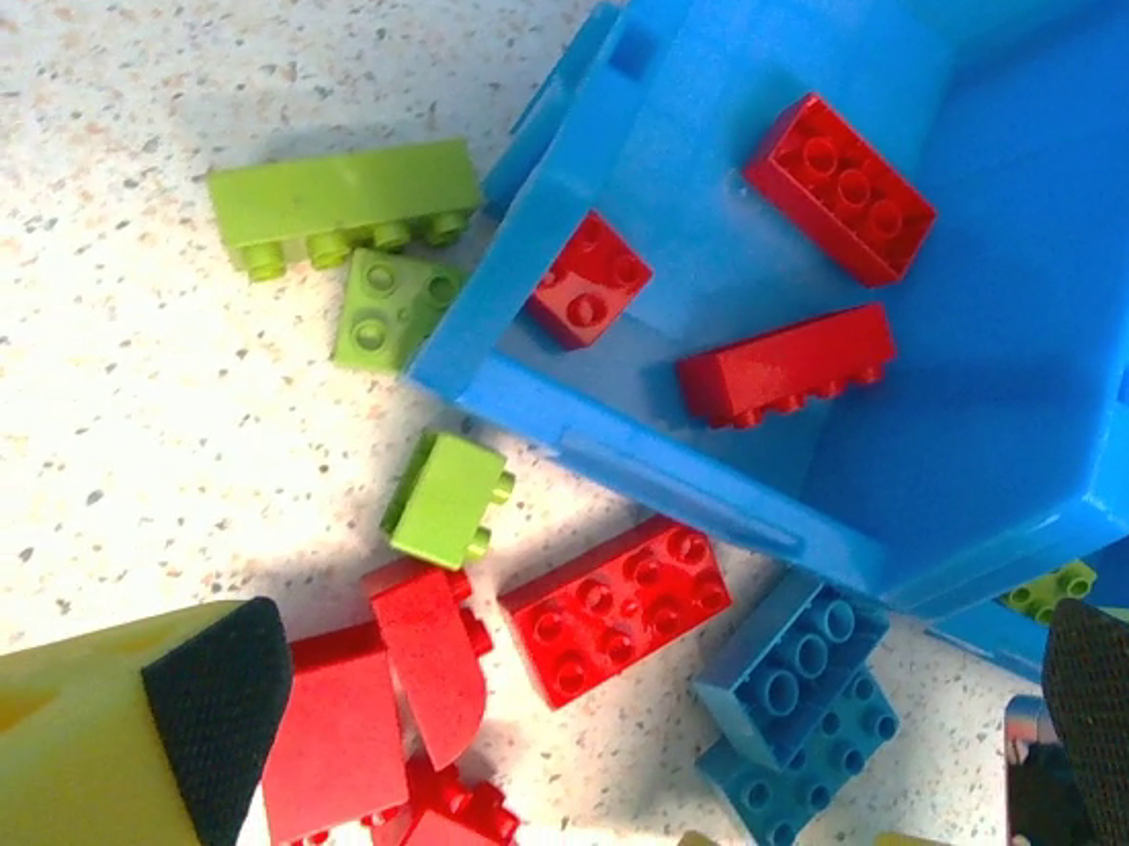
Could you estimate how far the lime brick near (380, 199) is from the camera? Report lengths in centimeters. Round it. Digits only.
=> 20
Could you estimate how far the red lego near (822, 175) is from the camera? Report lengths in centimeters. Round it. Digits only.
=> 26
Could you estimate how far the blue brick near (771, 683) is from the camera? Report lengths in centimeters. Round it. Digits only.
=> 25
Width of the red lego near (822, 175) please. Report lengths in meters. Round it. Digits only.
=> 0.04
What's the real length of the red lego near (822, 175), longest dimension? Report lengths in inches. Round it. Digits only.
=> 3
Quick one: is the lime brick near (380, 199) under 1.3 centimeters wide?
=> No.
